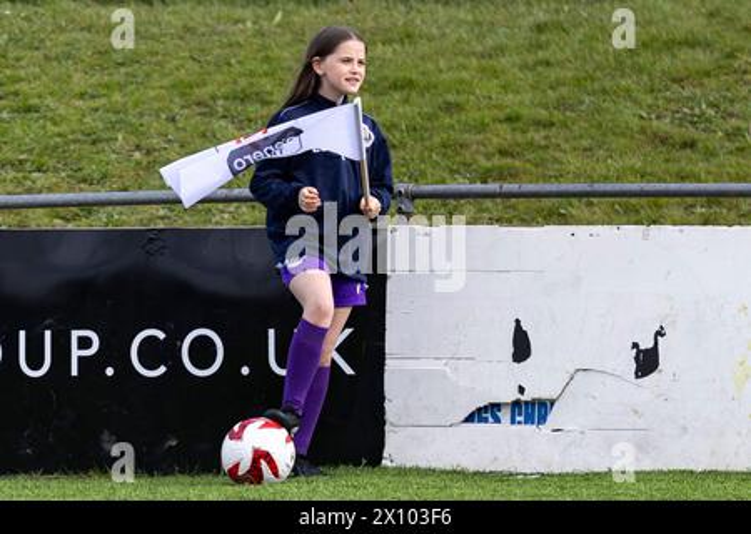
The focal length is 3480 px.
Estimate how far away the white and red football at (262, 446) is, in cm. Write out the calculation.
Endpoints: (219, 451), (295, 451)
True span: about 28.9 cm
Span in the image = 295 - 219 = 76 px
Distance = focal length * true span / span in the image = 3480 * 28.9 / 76 = 1323.3 cm
